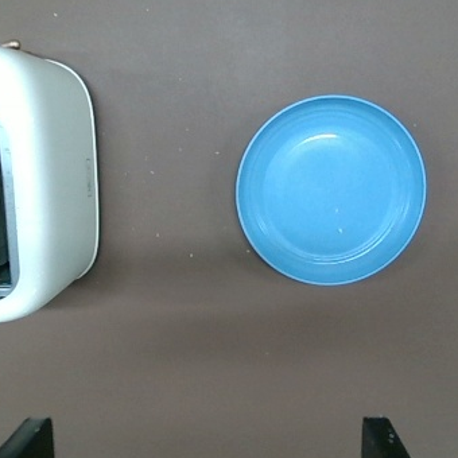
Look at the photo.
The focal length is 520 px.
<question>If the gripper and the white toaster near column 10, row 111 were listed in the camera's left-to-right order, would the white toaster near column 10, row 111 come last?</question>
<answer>No</answer>
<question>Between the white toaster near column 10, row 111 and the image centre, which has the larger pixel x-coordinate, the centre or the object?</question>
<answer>The centre</answer>
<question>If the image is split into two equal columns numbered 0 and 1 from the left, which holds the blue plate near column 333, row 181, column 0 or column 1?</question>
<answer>Column 1</answer>
